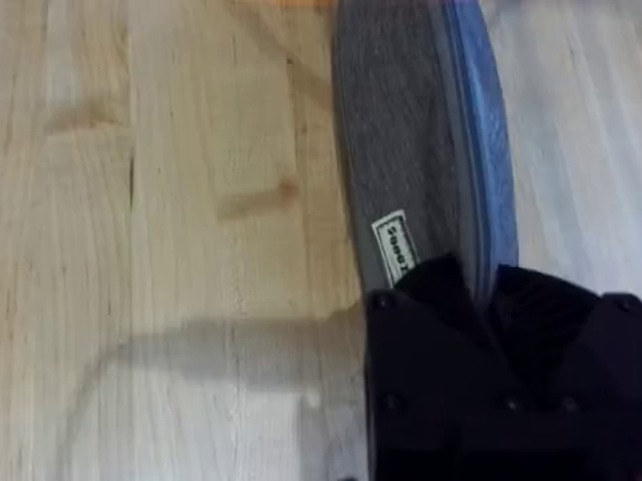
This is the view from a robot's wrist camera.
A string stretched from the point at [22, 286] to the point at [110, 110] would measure 10.8 cm.
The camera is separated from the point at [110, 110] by 29.1 cm.
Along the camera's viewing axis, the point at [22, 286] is 26.3 cm out.
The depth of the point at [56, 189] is 27.8 cm.
